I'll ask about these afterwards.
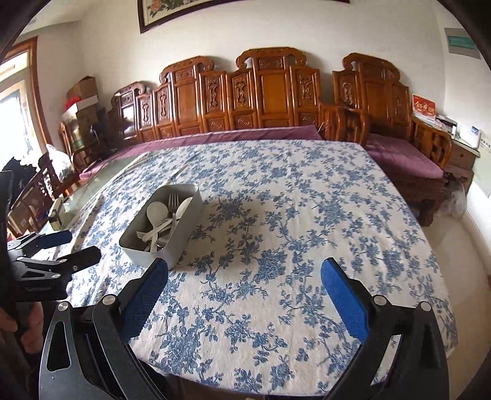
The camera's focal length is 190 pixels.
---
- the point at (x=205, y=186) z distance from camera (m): 0.524
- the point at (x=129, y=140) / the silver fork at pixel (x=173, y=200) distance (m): 1.666
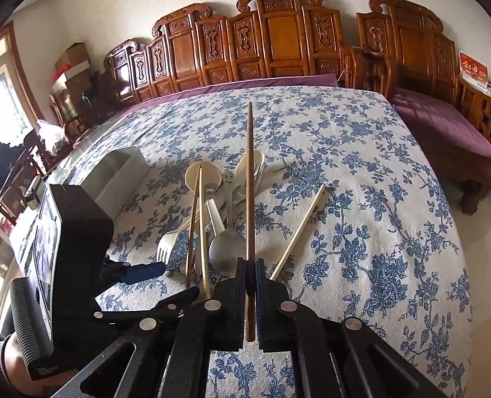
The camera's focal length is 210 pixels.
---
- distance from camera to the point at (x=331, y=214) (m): 0.235
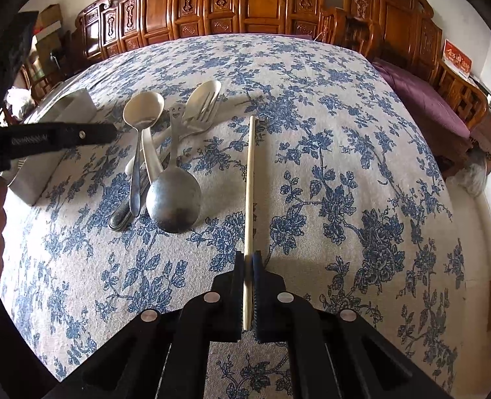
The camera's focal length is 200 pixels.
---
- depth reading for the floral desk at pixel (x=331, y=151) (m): 0.180
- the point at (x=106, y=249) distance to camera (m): 0.134
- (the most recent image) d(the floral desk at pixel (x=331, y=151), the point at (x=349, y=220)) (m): 0.073
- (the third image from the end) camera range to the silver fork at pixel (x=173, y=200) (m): 0.454
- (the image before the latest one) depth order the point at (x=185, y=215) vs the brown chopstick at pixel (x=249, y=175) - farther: point at (x=185, y=215)
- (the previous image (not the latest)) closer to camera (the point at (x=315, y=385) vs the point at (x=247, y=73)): point at (x=315, y=385)
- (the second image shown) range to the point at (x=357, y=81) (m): 0.562
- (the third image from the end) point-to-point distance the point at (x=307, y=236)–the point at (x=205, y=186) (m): 0.315
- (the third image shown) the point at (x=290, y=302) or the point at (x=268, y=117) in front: point at (x=290, y=302)
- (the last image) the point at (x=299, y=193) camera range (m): 0.155
